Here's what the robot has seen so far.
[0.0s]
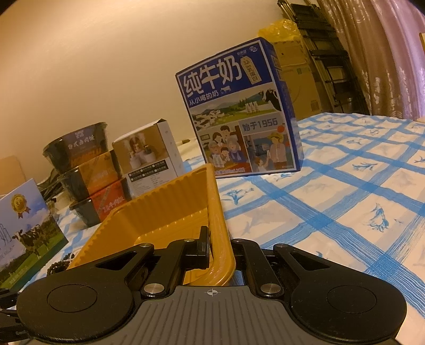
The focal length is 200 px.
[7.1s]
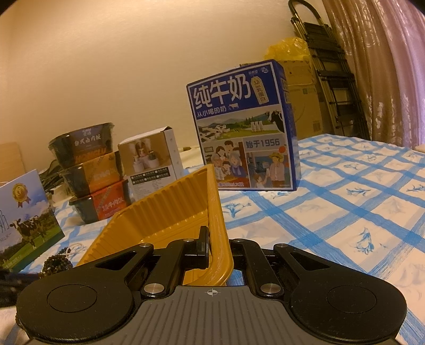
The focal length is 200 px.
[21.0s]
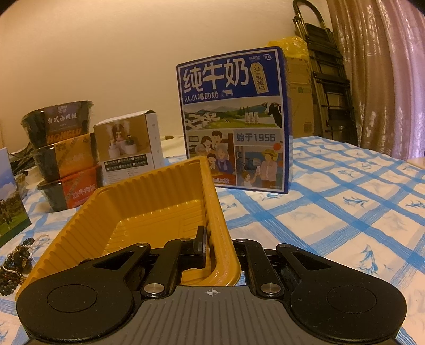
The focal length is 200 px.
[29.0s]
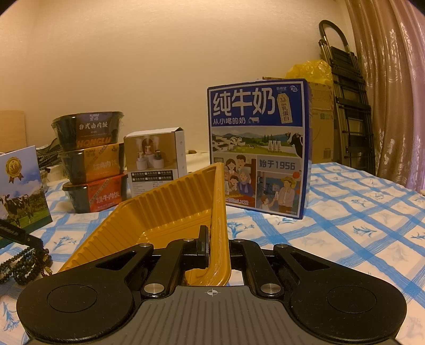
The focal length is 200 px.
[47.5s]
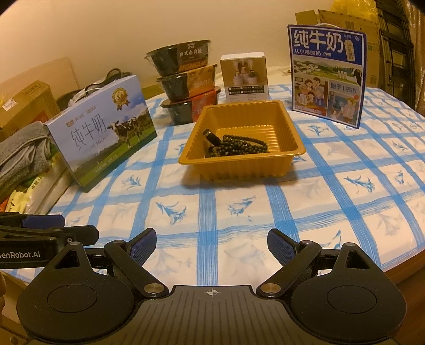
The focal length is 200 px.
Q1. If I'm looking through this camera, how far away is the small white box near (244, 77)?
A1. approximately 50.5 cm

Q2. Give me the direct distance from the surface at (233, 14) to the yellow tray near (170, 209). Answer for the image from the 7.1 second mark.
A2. approximately 150.8 cm

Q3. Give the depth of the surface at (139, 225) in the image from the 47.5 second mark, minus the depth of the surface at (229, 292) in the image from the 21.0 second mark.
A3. 25.2 cm

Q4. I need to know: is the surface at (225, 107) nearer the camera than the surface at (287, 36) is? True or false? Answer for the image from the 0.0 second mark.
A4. true

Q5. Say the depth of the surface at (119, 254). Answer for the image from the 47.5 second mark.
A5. approximately 7.6 cm

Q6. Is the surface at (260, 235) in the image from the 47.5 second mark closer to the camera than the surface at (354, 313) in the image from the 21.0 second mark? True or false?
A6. false

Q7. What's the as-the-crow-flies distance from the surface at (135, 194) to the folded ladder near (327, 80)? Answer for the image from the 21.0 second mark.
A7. approximately 153.7 cm

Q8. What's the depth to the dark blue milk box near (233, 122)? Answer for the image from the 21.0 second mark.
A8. approximately 35.9 cm

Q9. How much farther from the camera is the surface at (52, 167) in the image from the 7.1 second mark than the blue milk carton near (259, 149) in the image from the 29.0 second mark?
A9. 62.2 cm

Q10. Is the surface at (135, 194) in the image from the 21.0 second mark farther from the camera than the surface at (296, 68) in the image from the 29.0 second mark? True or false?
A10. false

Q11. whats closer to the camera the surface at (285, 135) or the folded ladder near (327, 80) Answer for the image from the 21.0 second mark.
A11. the surface at (285, 135)

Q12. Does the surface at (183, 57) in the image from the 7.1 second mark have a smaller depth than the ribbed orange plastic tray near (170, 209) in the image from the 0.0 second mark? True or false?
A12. false

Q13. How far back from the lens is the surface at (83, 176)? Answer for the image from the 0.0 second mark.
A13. approximately 41.9 cm

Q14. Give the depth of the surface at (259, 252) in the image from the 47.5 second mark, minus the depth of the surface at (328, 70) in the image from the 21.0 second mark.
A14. -96.5 cm

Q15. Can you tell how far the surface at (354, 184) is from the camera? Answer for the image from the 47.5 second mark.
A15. approximately 28.7 cm

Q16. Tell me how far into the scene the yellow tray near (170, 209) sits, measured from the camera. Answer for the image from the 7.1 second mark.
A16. approximately 32.2 cm

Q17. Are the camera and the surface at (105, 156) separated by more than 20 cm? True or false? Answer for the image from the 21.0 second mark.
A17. true

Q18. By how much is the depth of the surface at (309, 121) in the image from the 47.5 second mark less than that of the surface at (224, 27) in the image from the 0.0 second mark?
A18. 57.6 cm

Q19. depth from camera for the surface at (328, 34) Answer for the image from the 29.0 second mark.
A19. approximately 112.4 cm

